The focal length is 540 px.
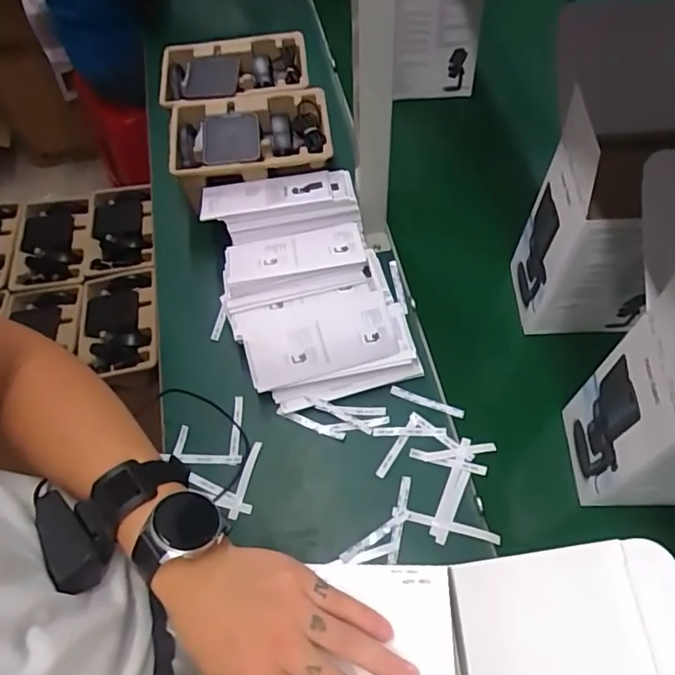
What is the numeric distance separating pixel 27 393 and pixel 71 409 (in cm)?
3.1

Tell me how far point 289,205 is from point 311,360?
223 mm

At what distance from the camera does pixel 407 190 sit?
3.582ft

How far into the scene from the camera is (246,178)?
2.522 feet

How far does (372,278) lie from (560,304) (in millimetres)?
239

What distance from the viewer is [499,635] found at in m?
0.333

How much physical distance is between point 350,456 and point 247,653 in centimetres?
33.1

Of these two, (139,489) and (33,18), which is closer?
(139,489)

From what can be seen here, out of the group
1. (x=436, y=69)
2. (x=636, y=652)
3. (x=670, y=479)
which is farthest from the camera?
(x=436, y=69)

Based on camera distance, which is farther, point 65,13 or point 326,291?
point 65,13

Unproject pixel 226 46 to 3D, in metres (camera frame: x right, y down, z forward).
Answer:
(-0.180, -0.471, 0.879)

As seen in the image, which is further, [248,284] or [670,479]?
[248,284]

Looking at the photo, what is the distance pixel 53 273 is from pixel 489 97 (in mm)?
884

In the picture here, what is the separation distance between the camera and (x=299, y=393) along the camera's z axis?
0.669 meters

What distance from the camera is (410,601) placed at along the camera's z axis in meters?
0.359

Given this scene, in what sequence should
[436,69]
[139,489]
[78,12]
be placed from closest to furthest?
[139,489] → [436,69] → [78,12]

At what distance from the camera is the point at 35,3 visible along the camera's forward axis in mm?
1478

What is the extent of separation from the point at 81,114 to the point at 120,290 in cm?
104.3

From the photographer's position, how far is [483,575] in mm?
347

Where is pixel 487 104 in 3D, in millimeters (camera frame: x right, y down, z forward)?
(263, -409, 951)

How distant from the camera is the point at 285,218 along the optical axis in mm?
737

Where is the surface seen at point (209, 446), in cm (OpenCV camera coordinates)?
(-15.4, 13.2, 65.4)

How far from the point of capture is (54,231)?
112.3 centimetres
